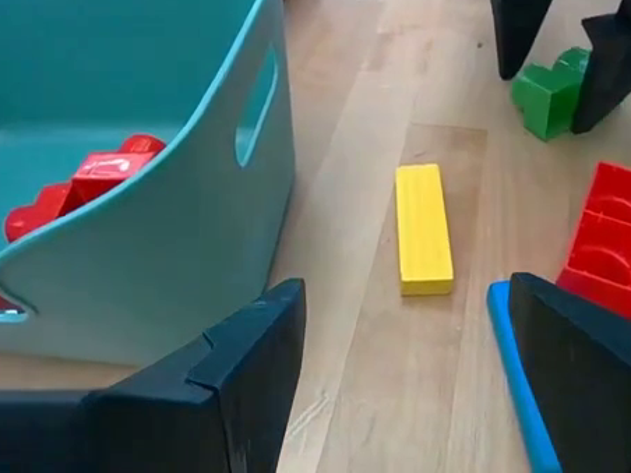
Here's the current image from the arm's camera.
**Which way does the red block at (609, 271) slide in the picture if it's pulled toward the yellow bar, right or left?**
left

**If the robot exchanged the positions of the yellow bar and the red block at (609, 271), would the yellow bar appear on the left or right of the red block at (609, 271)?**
right

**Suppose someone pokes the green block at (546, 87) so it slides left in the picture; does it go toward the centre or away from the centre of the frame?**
toward the centre

